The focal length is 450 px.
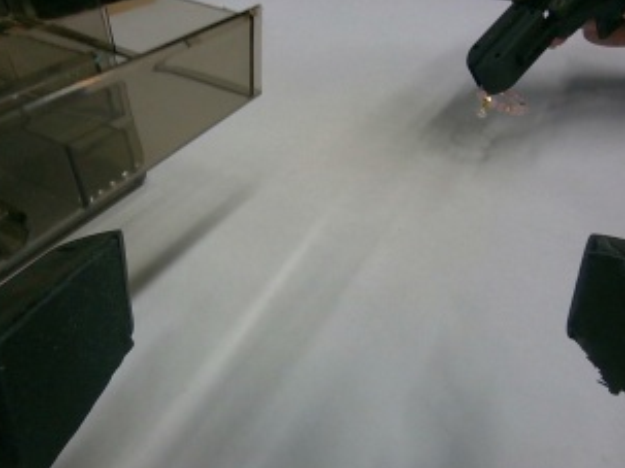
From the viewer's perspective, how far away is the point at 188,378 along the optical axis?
151mm

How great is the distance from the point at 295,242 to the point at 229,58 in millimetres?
88

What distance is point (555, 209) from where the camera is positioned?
22.4cm

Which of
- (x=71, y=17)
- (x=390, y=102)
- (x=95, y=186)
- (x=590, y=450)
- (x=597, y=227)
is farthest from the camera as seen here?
(x=390, y=102)

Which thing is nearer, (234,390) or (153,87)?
(153,87)

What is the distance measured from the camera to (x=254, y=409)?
14.3cm

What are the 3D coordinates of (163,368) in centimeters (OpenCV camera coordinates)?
(-5.1, 4.6, 15.3)

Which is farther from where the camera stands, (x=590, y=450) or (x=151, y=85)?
(x=590, y=450)

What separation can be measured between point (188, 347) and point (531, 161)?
212mm

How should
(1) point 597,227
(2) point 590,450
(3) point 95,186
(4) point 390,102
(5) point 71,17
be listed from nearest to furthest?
(3) point 95,186 < (2) point 590,450 < (5) point 71,17 < (1) point 597,227 < (4) point 390,102

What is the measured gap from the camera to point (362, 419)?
141 mm

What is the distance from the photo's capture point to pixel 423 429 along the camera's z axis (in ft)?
0.457

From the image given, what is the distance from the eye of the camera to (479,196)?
9.09 inches

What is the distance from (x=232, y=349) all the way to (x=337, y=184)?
110 millimetres

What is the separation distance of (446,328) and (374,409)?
4.4cm

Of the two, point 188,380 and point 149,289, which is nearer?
point 188,380

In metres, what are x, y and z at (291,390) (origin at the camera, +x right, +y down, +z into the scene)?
(-0.007, 0.052, 0.148)

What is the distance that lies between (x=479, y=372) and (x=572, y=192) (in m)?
0.131

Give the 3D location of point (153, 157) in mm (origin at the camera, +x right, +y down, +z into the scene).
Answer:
(-44, -21, 124)

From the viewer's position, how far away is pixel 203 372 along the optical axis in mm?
153

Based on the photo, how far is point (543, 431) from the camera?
0.459 feet

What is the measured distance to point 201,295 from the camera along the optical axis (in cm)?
17.7

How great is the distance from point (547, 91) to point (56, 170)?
33.8 centimetres
